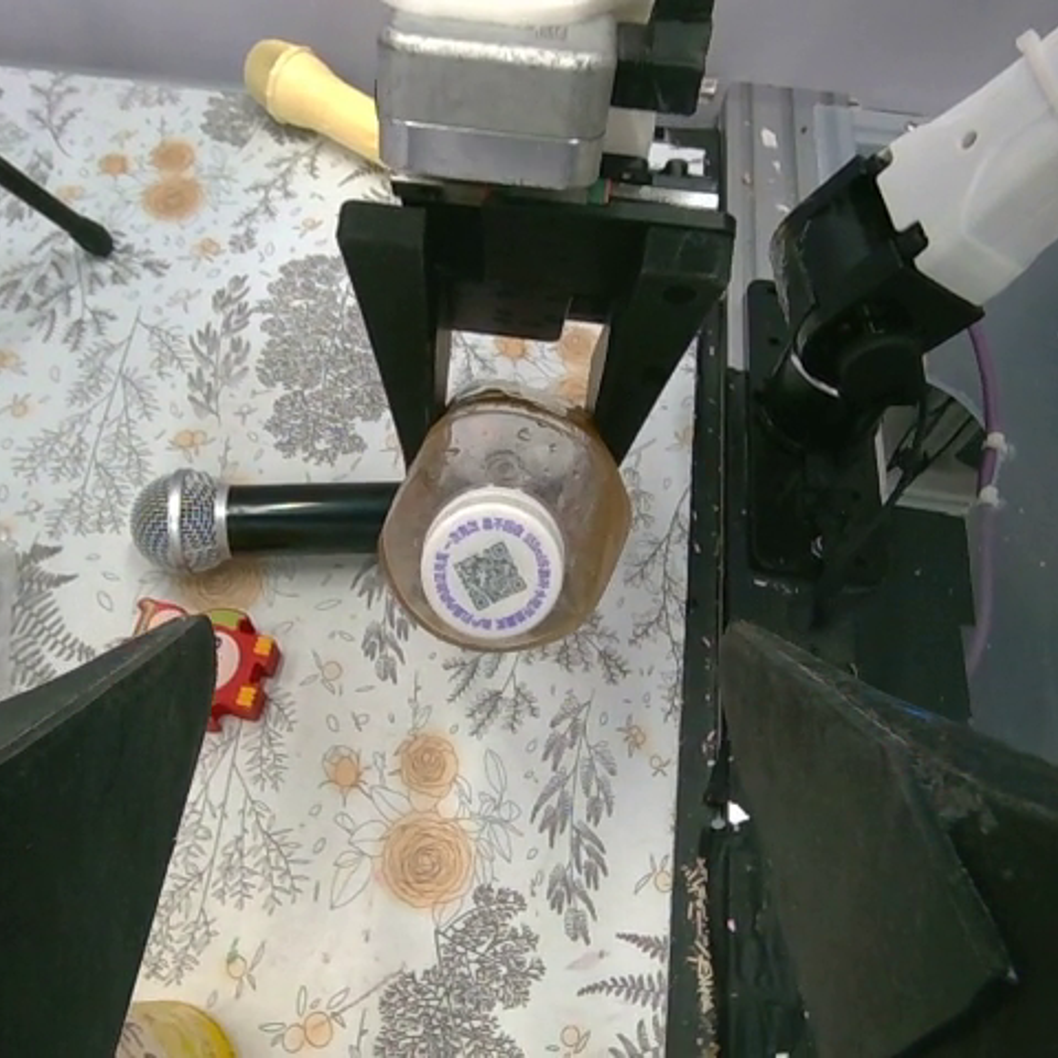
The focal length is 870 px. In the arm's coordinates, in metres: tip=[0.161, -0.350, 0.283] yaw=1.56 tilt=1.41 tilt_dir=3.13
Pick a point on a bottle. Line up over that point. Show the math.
Bottle: at (505, 527)
Going straight down, the gripper lands at: (457, 881)
Offset right in the picture: about 0.008 m
Offset up in the picture: about 0.030 m
Picture right, in the arm's axes = (cos(yaw), sin(yaw)) = (cos(1.56), sin(1.56)) = (0.011, 1.000)
Picture up, in the arm's axes = (-sin(yaw), cos(yaw)) = (-1.000, 0.011)
Move = offset right * picture right + offset up * picture up = 0.008 * (0.011, 1.000) + 0.030 * (-1.000, 0.011) = (-0.030, 0.008) m
Target = tip + move = (0.161, -0.350) + (-0.030, 0.008) = (0.131, -0.342) m
Distance to move = sqrt((-0.030)^2 + 0.008^2) = 0.031 m
Lined up already (within 0.02 m)? 0.031 >= 0.02, so no
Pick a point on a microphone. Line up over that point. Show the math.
Microphone: at (192, 519)
Going straight down, the gripper lands at: (457, 881)
Offset right in the picture: about -0.126 m
Offset up in the picture: about 0.149 m
Picture right, in the arm's axes = (cos(yaw), sin(yaw)) = (cos(1.56), sin(1.56)) = (0.011, 1.000)
Picture up, in the arm's axes = (-sin(yaw), cos(yaw)) = (-1.000, 0.011)
Move = offset right * picture right + offset up * picture up = -0.126 * (0.011, 1.000) + 0.149 * (-1.000, 0.011) = (-0.150, -0.124) m
Target = tip + move = (0.161, -0.350) + (-0.150, -0.124) = (0.011, -0.474) m
Distance to move = sqrt((-0.150)^2 + (-0.124)^2) = 0.195 m
Lined up already (within 0.02 m)? 0.195 >= 0.02, so no
